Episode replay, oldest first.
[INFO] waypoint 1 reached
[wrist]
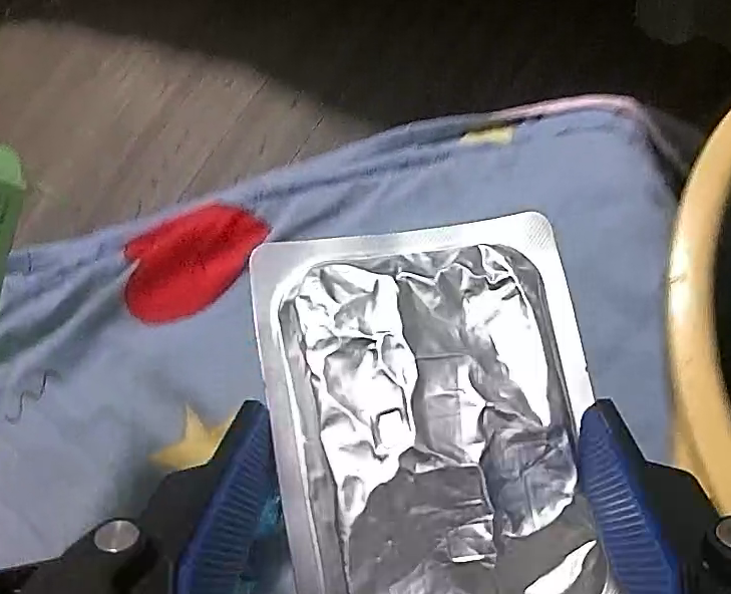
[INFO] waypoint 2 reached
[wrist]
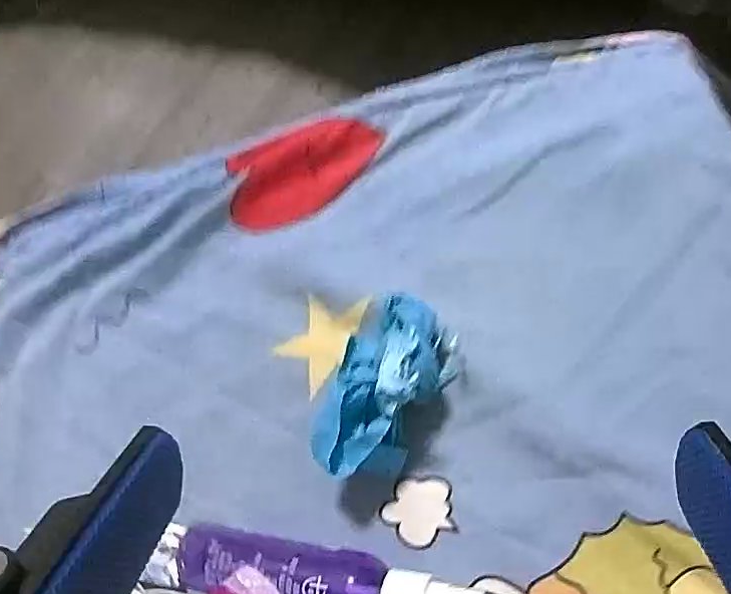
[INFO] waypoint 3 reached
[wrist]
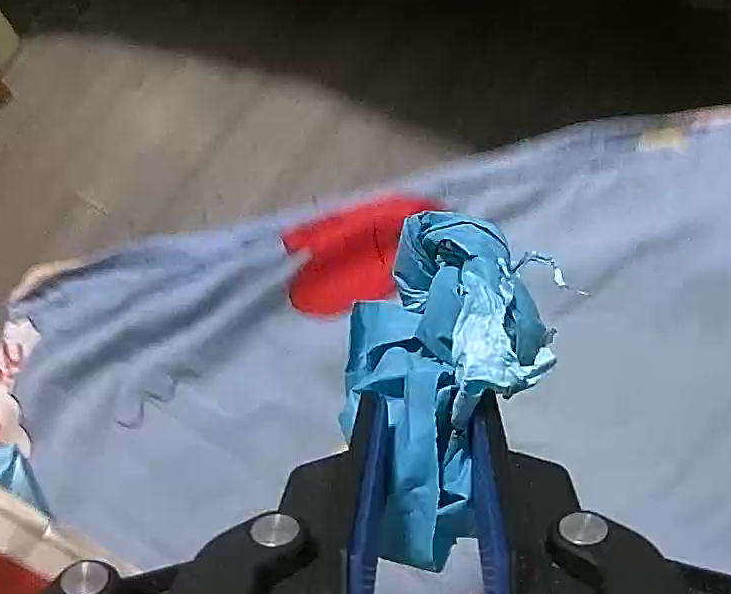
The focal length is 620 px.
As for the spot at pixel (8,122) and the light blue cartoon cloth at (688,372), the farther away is the spot at pixel (8,122).
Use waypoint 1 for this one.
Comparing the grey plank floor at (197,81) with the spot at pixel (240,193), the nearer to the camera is the spot at pixel (240,193).
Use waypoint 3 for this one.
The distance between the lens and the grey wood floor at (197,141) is 0.797 m.
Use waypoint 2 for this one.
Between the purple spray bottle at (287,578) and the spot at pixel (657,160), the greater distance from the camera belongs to the spot at pixel (657,160).
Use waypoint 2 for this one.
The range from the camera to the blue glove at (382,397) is 0.229 m.
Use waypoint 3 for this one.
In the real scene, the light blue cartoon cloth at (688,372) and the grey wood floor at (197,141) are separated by 0.716 m, point to point.
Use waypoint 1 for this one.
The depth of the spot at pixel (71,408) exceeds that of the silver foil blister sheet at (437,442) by 0.202 m.
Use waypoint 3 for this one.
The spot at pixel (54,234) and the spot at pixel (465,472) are 0.882 m apart.
